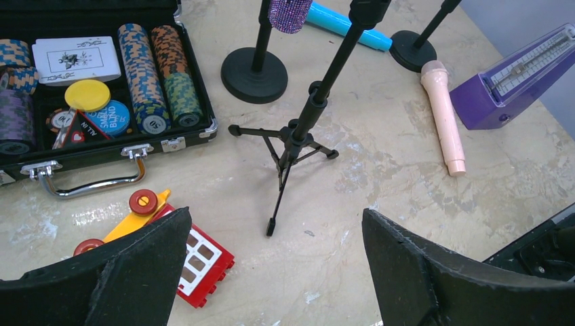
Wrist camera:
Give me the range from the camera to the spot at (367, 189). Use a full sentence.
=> Along the camera's viewing axis, the spot at (367, 189) is 44.7 cm out.
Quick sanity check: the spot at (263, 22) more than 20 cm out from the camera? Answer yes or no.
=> Yes
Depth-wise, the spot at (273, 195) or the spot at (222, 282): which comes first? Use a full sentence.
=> Looking at the spot at (273, 195) and the spot at (222, 282), the camera sits closer to the spot at (222, 282).
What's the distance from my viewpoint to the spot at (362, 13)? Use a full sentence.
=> The spot at (362, 13) sits 19.3 cm from the camera.
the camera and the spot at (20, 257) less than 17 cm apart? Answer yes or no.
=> No
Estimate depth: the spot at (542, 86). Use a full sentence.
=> Relative to the camera, the spot at (542, 86) sits at a depth of 49.6 cm.
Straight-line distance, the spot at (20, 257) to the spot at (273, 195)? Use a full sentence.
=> The real-world distance between the spot at (20, 257) and the spot at (273, 195) is approximately 28.3 cm.
